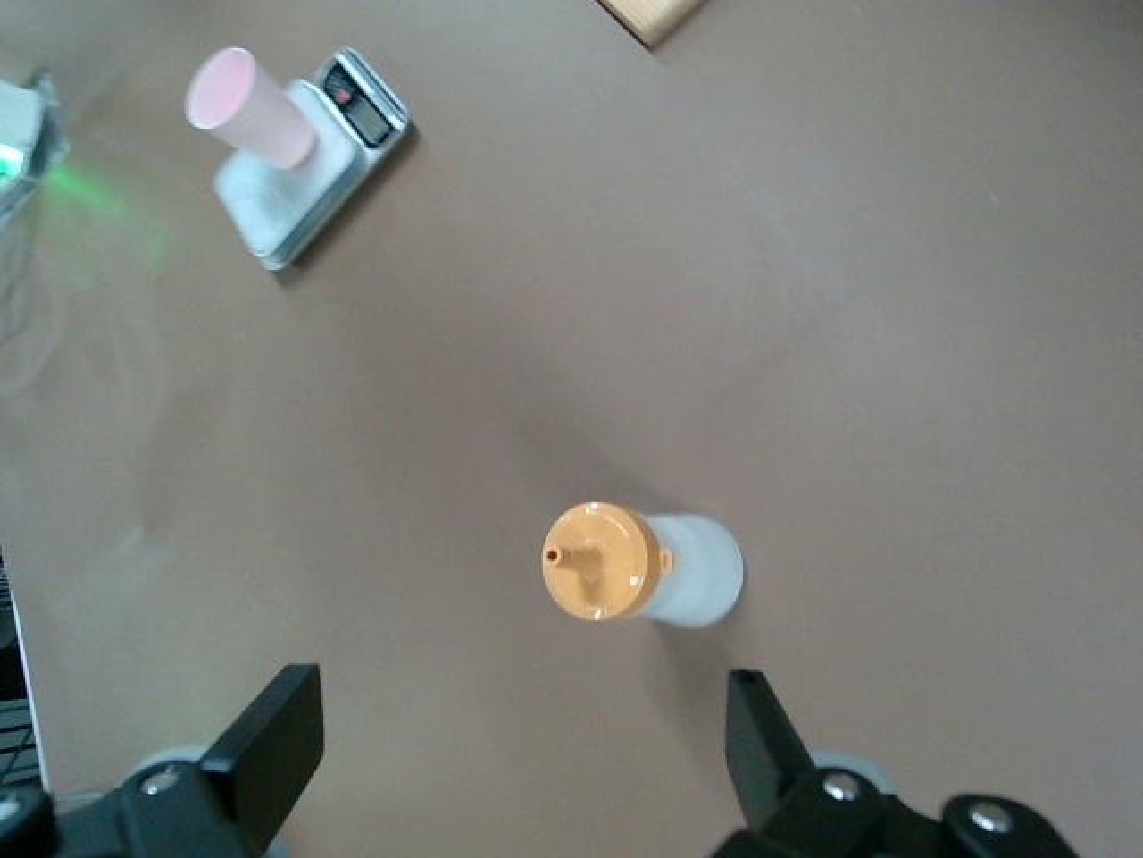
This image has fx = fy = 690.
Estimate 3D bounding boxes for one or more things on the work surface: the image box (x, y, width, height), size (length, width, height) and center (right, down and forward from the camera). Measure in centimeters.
bottle with orange lid: [541, 502, 204, 125], [6.0, 5.6, 19.2], [4.3, 7.1, 36.2] cm

